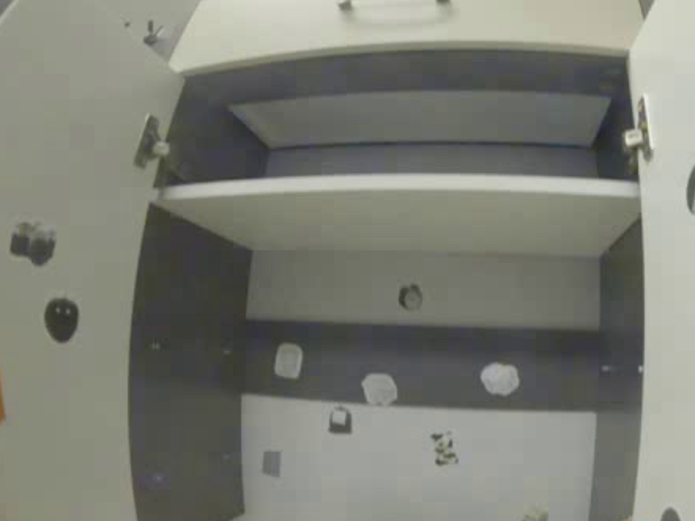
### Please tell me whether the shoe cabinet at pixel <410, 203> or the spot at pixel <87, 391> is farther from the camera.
the shoe cabinet at pixel <410, 203>

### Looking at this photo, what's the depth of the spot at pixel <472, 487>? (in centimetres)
57.2 cm

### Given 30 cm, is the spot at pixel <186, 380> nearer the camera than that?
no

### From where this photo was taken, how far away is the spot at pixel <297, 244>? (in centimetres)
66.9 cm

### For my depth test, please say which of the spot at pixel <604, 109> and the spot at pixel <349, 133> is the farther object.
the spot at pixel <349, 133>

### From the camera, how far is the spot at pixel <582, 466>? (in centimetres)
53.9 cm

